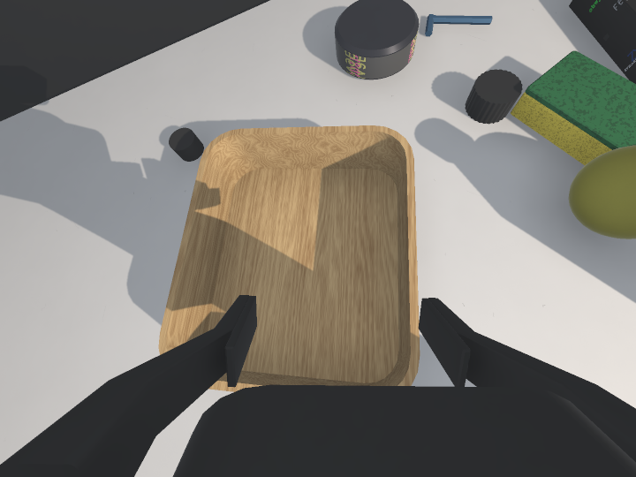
**Question:** Compute the depth of the surface at (197,74) in camera coordinates. In metres, please. Format: JSON
**Answer:** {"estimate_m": 0.354}

**Question:** what depth is the cap at (186,144) at
In metres, please. Format: JSON
**Answer:** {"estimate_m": 0.295}

**Question:** What's the distance to the hex key at (455,20) from the camera position (metres)? Format: JSON
**Answer:** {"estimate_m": 0.322}

